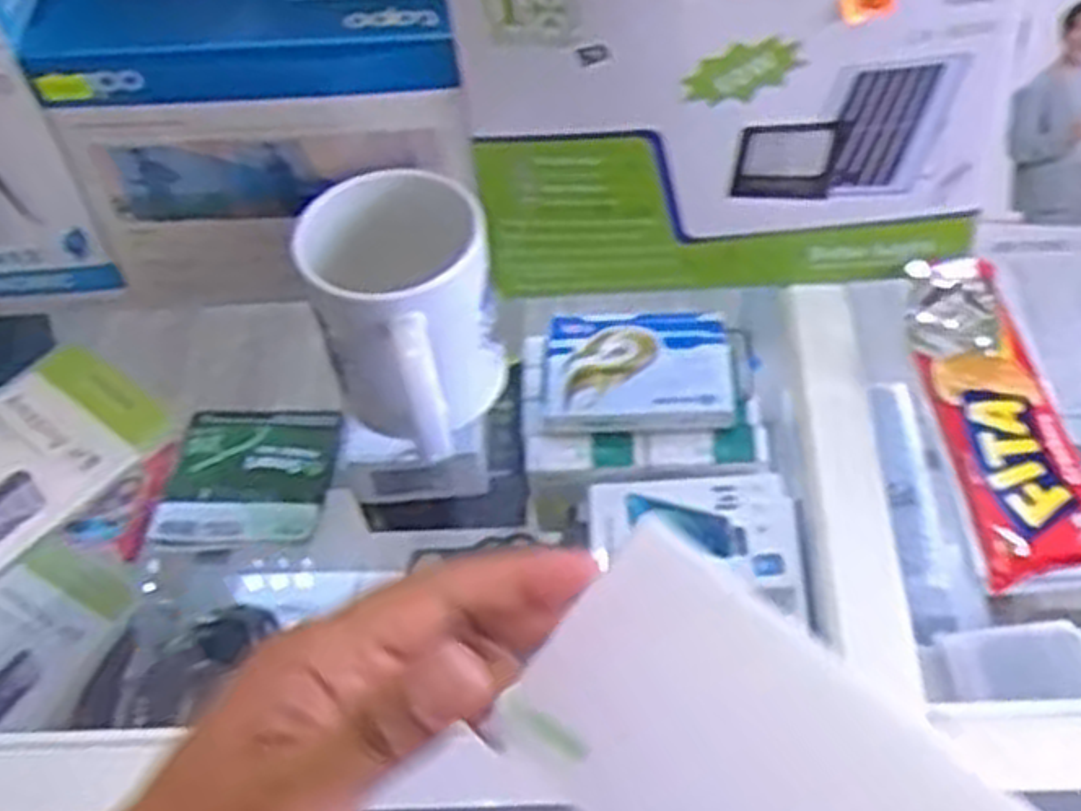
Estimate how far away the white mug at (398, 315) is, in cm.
54.9
